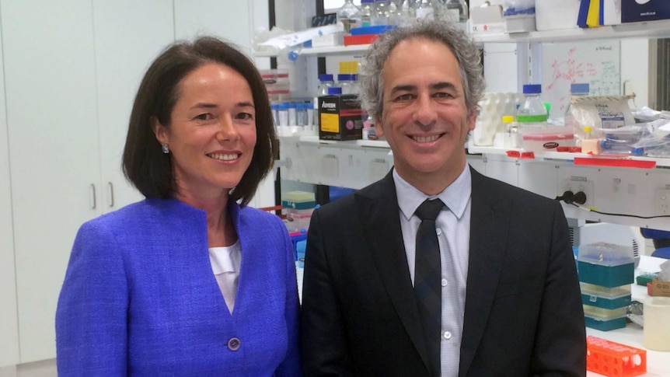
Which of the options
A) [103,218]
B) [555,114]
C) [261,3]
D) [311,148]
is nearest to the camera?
[103,218]

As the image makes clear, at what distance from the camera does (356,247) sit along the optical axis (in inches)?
61.7

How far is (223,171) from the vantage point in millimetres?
1530

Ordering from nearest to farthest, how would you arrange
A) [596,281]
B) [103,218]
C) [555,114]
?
[103,218] < [596,281] < [555,114]

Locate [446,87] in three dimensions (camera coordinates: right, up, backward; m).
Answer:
(0.23, 0.21, -1.54)

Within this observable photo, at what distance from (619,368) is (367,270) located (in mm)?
732

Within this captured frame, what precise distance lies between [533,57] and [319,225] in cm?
129

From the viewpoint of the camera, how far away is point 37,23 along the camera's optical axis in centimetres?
390

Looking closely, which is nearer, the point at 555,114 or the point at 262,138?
the point at 262,138

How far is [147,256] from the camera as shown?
150cm

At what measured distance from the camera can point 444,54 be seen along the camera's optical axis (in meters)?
1.55

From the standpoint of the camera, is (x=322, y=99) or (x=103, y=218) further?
(x=322, y=99)

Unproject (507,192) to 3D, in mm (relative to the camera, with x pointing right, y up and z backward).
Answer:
(362, -8, -1571)

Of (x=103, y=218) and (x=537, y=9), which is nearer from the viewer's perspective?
(x=103, y=218)

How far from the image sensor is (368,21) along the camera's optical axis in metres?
2.90

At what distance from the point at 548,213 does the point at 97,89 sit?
10.3ft

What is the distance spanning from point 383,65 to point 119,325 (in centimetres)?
75

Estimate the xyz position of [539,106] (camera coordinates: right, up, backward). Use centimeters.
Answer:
(65, 26, -237)

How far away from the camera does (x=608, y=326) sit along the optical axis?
2182 millimetres

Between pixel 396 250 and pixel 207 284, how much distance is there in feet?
1.29

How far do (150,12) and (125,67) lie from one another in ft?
1.12

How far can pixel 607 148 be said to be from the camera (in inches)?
83.6

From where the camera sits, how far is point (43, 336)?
13.3 feet
